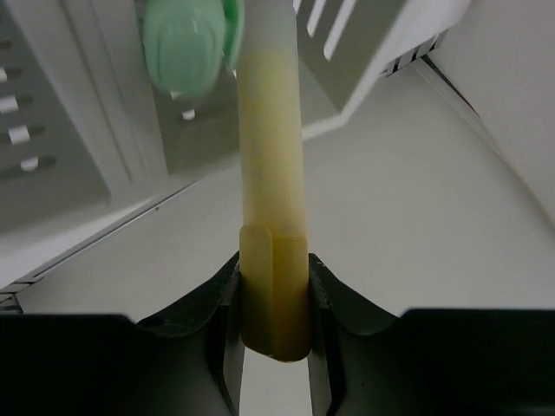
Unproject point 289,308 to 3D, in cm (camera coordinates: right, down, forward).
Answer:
(0.4, 3.0, 10.0)

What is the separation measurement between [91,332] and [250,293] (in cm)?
7.4

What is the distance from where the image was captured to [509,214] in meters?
0.460

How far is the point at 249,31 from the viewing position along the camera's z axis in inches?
3.80

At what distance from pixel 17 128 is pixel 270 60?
0.087 metres

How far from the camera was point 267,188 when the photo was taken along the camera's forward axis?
0.100 meters

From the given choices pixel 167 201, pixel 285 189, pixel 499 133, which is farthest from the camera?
pixel 167 201

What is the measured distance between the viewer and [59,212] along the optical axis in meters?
0.108

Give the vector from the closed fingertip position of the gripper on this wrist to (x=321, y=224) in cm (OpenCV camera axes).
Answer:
(6.8, 0.6, 34.9)

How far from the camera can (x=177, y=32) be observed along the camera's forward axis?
61 millimetres

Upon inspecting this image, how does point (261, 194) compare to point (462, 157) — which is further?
point (462, 157)

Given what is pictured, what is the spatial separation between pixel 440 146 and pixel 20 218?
1.666ft

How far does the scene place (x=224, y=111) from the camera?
125mm

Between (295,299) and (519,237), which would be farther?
(519,237)

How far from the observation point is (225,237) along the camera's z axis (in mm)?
518

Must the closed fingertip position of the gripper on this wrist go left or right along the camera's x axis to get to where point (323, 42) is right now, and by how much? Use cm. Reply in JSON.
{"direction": "right", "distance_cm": 1.8}

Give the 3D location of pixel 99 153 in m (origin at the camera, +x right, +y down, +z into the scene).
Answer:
(-0.047, -0.014, 0.091)

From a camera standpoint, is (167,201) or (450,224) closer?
(450,224)

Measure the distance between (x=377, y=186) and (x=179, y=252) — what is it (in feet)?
1.031

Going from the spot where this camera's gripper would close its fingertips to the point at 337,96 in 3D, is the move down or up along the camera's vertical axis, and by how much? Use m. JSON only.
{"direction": "up", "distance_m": 0.065}

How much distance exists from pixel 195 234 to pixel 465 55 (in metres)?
0.445

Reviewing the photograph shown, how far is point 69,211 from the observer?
110 millimetres

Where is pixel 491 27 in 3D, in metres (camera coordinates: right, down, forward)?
(0.239, -0.198, 0.373)

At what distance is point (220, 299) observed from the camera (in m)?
0.088

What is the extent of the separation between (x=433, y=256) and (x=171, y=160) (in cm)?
43.9

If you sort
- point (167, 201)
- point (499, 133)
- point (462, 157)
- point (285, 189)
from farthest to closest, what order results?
1. point (167, 201)
2. point (462, 157)
3. point (499, 133)
4. point (285, 189)

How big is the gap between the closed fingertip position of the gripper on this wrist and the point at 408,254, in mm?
376
